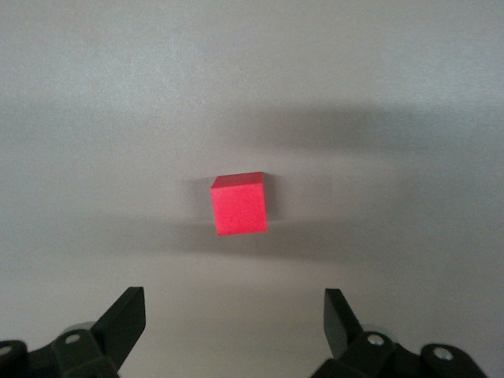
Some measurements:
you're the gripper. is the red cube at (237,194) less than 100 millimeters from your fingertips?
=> Yes.
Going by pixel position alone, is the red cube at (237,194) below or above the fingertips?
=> Above.
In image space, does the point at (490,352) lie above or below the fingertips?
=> Below.
